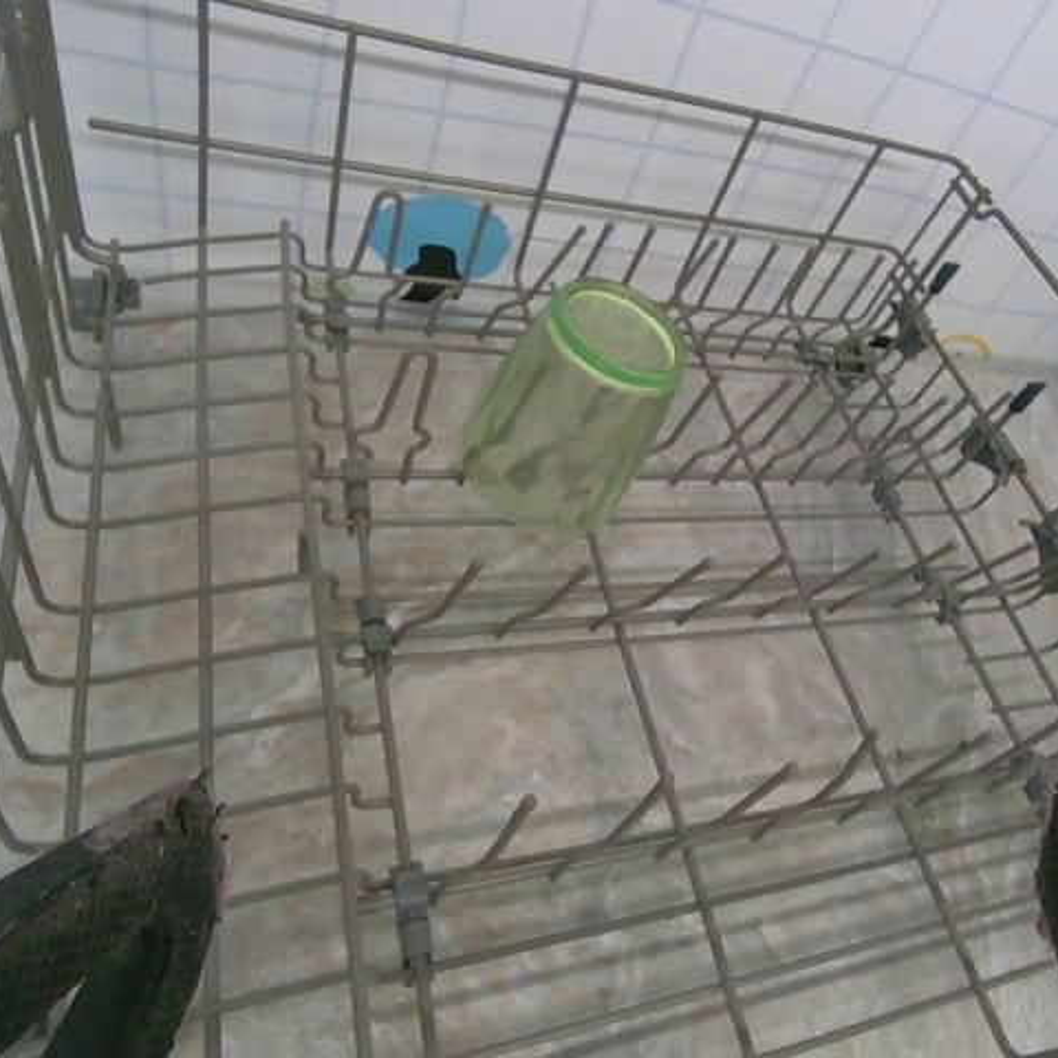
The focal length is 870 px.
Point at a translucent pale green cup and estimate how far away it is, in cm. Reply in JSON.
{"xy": [560, 430], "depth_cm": 35.6}
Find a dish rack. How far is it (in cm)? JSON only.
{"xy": [677, 781], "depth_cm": 39.3}
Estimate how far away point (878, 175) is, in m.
0.59
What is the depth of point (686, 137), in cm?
52.5
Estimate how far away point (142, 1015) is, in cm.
8.1
